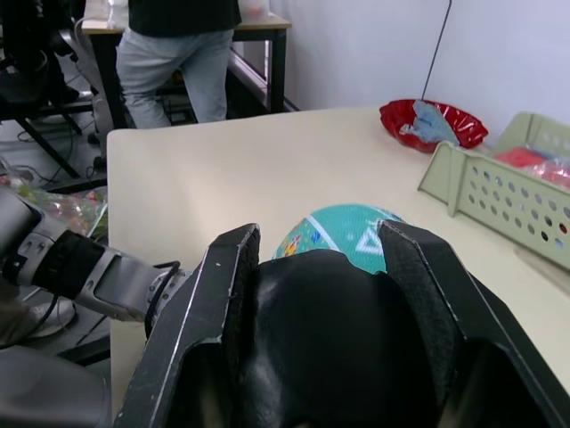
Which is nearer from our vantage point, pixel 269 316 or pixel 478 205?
pixel 269 316

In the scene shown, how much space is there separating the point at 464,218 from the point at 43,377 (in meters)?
0.65

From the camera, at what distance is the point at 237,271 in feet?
0.24

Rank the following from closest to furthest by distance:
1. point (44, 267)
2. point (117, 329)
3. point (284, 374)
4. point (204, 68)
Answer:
point (284, 374)
point (44, 267)
point (117, 329)
point (204, 68)

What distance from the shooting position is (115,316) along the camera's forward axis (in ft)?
1.12

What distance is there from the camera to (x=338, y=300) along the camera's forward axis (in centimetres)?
7.3

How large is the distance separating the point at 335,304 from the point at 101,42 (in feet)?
4.99

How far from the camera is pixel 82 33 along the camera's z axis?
1248 millimetres

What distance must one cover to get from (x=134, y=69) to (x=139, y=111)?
20.0 cm

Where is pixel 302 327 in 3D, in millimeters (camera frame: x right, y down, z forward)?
(4, 23, 68)

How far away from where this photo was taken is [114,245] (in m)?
0.49

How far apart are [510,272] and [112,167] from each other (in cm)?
69.0

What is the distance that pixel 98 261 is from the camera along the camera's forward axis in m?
0.33

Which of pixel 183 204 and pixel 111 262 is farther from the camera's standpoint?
pixel 183 204

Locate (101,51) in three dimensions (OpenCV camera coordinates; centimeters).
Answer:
(-68.6, -60.0, 128.3)

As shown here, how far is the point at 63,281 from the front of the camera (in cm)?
31.4

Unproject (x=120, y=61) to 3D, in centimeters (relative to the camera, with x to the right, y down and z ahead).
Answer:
(-59.8, -54.4, 124.9)

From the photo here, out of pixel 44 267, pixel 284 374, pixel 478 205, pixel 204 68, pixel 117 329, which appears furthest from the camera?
pixel 204 68

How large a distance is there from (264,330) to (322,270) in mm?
20

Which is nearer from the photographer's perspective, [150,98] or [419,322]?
[419,322]

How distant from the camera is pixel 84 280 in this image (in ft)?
1.04

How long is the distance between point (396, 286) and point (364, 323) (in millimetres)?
16

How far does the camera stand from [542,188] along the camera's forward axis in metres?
0.45
